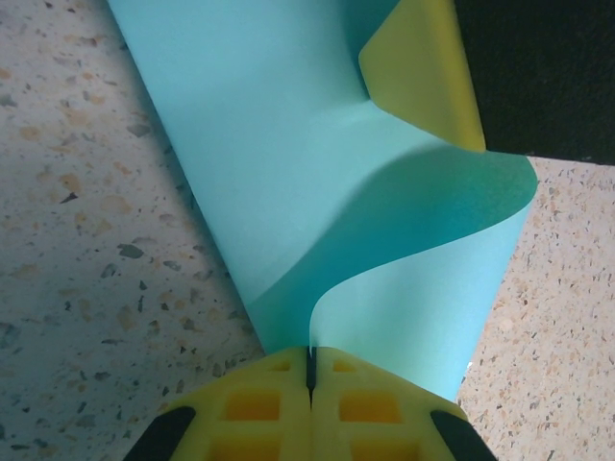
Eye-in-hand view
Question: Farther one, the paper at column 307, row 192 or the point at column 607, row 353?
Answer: point at column 607, row 353

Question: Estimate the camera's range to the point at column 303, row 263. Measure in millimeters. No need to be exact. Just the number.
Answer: 98

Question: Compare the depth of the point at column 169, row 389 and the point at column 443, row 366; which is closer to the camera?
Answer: point at column 169, row 389

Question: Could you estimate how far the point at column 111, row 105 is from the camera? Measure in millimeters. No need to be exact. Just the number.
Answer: 78

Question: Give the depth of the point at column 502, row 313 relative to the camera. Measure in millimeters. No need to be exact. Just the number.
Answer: 137

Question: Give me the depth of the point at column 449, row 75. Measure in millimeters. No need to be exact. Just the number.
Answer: 70

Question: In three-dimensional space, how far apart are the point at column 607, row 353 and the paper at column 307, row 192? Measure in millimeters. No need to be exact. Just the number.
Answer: 171

